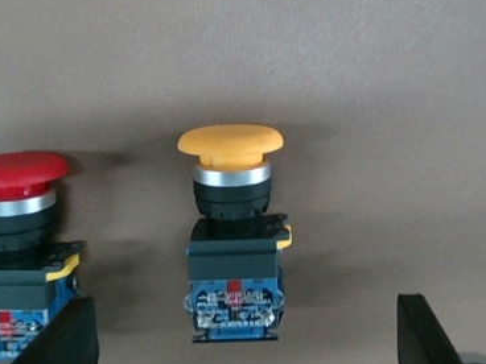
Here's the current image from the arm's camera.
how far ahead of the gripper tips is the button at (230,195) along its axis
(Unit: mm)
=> approx. 31 mm
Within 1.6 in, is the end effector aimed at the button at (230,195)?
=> yes
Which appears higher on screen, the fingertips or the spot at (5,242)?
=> the spot at (5,242)
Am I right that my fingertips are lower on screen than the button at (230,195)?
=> yes
